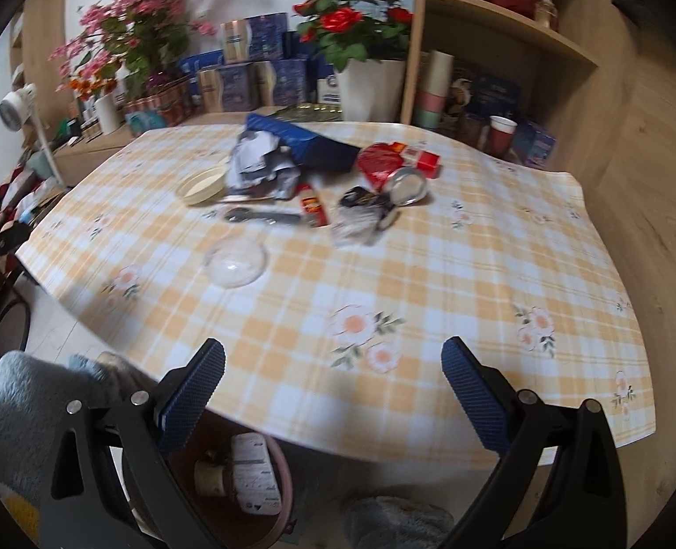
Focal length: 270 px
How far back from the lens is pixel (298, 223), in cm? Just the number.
32
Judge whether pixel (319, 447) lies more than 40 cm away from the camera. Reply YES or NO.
NO
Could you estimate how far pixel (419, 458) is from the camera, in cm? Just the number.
16
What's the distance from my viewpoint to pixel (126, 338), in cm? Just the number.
20
